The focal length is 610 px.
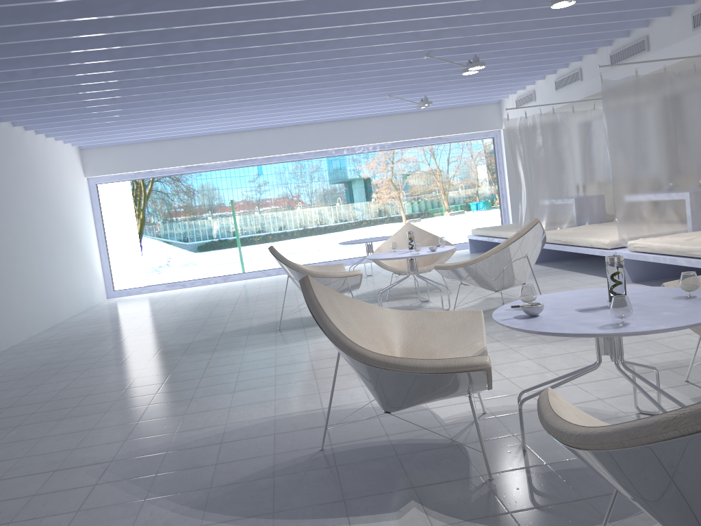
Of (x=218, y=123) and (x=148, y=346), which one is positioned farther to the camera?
(x=218, y=123)

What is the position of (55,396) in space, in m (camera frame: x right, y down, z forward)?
(-1.98, 0.90, 4.09)

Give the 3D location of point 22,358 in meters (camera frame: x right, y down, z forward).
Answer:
(-3.05, 0.89, 5.65)

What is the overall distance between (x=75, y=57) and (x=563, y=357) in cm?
439

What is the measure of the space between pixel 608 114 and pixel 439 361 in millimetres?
4290

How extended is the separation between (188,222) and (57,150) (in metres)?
3.35

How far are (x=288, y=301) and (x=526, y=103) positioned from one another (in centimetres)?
502

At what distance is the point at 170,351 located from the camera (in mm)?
5131

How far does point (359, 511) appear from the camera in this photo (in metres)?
2.05

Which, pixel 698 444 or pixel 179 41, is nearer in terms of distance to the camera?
pixel 698 444

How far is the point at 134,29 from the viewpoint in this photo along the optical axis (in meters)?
4.35

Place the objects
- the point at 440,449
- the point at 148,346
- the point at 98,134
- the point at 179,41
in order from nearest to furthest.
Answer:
1. the point at 440,449
2. the point at 179,41
3. the point at 148,346
4. the point at 98,134

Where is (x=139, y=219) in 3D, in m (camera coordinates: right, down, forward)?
(-4.04, -0.83, 11.60)

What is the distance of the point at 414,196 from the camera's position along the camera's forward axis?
12.2 metres

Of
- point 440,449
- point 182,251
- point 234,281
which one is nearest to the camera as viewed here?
point 440,449

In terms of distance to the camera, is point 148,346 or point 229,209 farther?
point 229,209

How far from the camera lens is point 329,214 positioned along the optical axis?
1202 cm

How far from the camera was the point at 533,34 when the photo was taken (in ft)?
20.1

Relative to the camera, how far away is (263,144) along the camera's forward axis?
10.0 meters

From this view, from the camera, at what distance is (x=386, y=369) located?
208 cm

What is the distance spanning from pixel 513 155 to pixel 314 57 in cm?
310

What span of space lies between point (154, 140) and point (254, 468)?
8.29 meters

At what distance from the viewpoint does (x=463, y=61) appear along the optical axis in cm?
677
